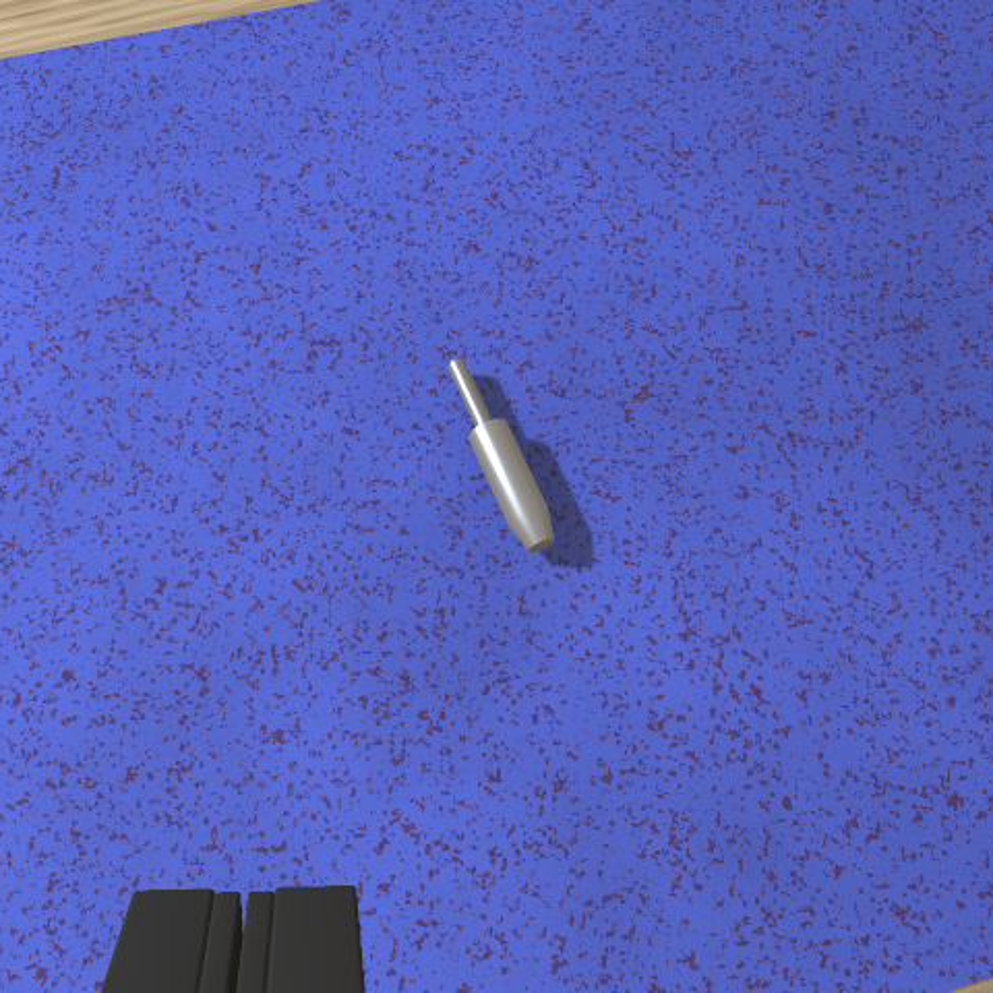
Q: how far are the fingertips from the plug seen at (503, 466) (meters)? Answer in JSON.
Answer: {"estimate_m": 0.142}
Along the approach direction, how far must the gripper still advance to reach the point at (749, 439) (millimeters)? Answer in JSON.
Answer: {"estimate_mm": 148}
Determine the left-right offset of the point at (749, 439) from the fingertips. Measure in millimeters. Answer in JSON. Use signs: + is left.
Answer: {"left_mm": -95}
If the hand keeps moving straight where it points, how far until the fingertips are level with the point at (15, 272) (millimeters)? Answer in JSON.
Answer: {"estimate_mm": 184}
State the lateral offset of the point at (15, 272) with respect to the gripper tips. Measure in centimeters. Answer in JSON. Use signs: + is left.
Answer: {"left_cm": 6.9}
